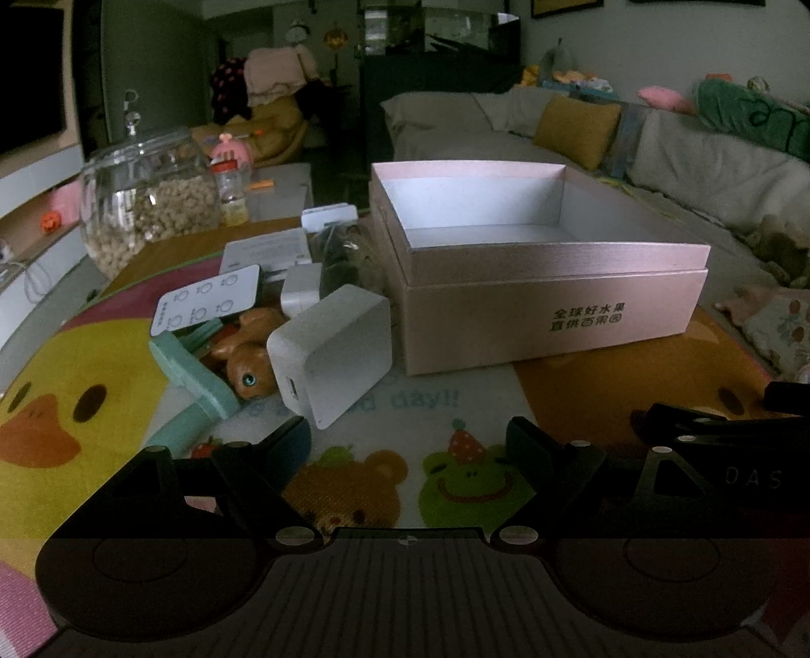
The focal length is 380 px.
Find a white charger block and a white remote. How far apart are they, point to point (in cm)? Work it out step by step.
White charger block: pixel (334, 359), depth ≈ 15.1 cm
White remote: pixel (210, 303), depth ≈ 21.2 cm
Offset in the image plane ≈ 9.7 cm
Depth offset = 21.2 − 15.1 = 6.1 cm
Total distance = √(offset in the image plane² + depth offset²) = √(9.7² + 6.1²) = 11.5 cm
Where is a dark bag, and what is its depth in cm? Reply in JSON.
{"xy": [349, 258], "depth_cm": 25.6}
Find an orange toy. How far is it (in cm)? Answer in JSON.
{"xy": [248, 354], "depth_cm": 16.5}
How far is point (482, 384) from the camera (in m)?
0.18
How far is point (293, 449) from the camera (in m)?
0.12
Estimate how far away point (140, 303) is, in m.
0.25
